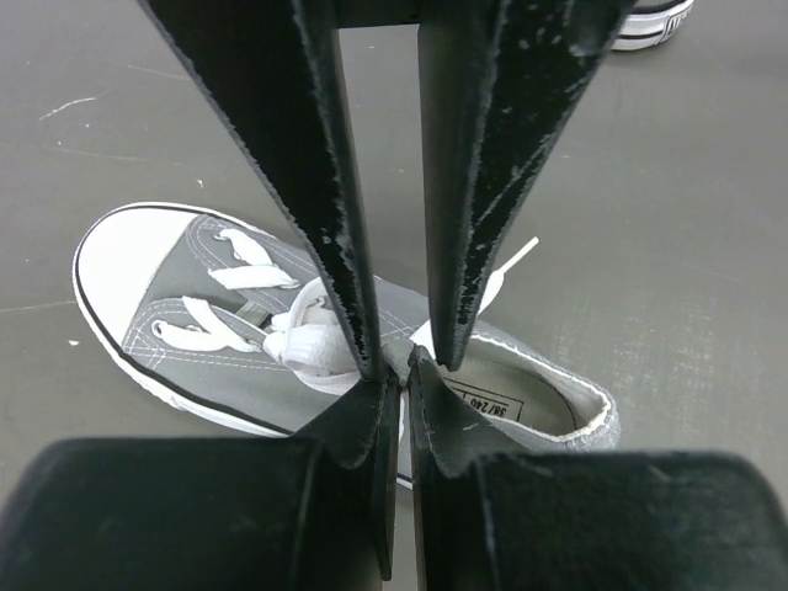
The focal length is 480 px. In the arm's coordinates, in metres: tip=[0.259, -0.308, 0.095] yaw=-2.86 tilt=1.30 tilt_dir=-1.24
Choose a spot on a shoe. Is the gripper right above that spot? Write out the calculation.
Shoe: at (203, 307)
Spot straight below the gripper: (403, 358)
Offset right in the image ≈ -0.088 m
Offset up in the image ≈ 0.034 m
Image right, in the arm's axes = (cos(yaw), sin(yaw)) = (cos(-2.86), sin(-2.86)) = (-0.961, -0.278)
Image up, in the arm's axes = (-sin(yaw), cos(yaw)) = (0.278, -0.961)
Move = offset right × image right + offset up × image up = -0.088 × (-0.961, -0.278) + 0.034 × (0.278, -0.961) = (0.094, -0.008) m
Target = tip + move = (0.259, -0.308) + (0.094, -0.008) = (0.353, -0.316) m
Distance to move = √(0.094² + (-0.008)²) = 0.094 m
Lined up (within 0.02 m)? 0.094 ≥ 0.02, so no
